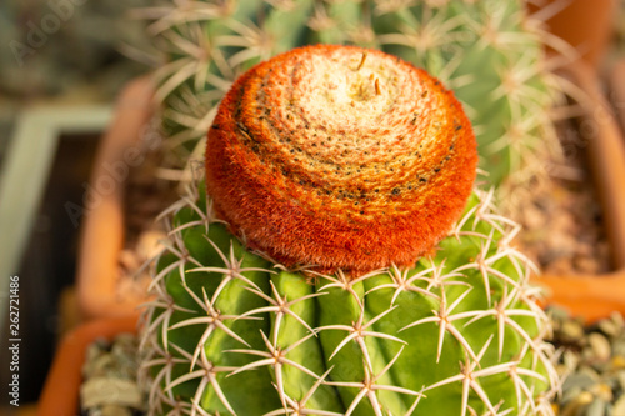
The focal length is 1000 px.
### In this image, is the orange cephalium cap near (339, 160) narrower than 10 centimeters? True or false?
True

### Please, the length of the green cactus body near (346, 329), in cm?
9.7 centimeters

